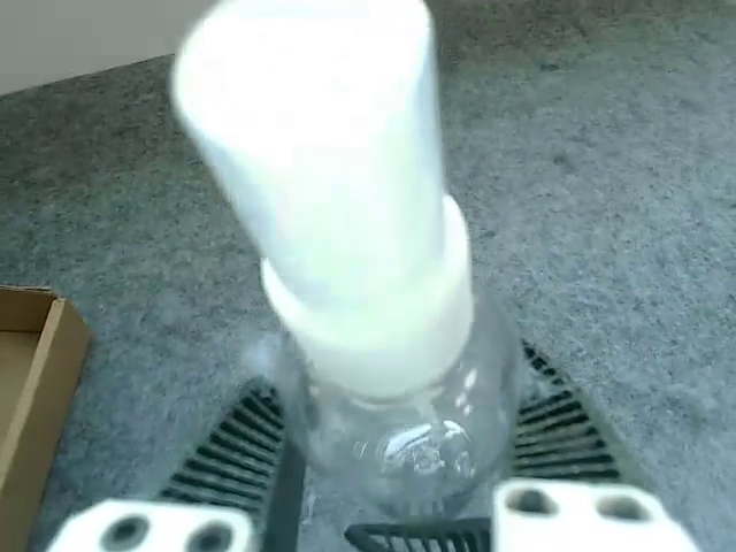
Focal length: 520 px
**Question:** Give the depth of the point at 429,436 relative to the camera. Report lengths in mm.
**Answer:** 87

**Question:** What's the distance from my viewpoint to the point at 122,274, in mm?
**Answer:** 297

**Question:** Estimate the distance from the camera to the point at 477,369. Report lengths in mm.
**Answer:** 86

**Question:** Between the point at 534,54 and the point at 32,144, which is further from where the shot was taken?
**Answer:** point at 534,54

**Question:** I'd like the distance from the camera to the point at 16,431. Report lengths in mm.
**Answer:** 211

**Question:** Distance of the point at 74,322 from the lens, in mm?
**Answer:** 252

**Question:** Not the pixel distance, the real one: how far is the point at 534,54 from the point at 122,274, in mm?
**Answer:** 353

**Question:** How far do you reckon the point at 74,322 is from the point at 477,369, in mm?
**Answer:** 230

